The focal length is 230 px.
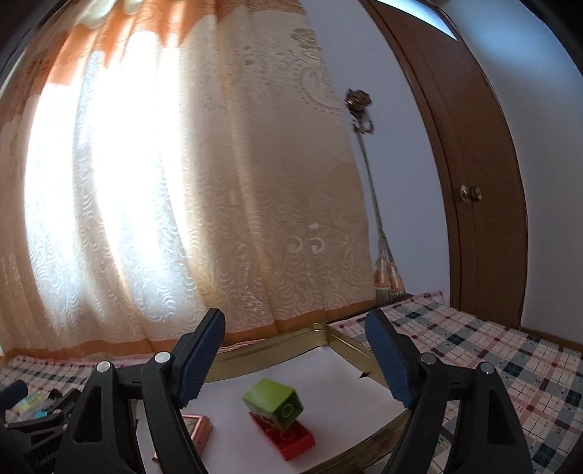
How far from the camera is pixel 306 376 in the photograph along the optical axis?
9.50 inches

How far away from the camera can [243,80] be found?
0.324 m

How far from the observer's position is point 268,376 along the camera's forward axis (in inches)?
10.04

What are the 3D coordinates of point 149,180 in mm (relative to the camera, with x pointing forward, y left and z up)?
(308, 230, 95)

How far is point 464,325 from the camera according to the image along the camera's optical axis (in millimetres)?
255

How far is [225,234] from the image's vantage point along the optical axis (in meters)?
0.349

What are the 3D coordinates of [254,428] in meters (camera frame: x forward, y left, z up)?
(0.163, 0.038, -0.190)

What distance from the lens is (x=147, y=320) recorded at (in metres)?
0.329

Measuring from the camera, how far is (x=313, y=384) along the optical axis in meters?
0.225

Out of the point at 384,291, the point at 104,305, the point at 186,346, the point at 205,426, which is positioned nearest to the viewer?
the point at 186,346

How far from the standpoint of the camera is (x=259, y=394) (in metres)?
0.158

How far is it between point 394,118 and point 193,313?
653 mm

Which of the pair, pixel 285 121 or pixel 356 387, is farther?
pixel 285 121

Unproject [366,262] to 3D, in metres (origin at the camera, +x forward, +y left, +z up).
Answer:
(0.413, -0.144, -0.047)

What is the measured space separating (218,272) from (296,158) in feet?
0.747

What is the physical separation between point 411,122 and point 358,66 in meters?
0.220

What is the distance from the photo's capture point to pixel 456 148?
551 millimetres

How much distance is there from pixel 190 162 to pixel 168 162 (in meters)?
0.042

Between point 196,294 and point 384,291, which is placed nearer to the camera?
point 196,294

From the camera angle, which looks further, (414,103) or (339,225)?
(414,103)

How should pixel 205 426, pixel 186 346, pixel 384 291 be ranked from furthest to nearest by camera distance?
pixel 384 291 > pixel 205 426 > pixel 186 346

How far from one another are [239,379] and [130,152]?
40.0cm

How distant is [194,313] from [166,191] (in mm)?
210
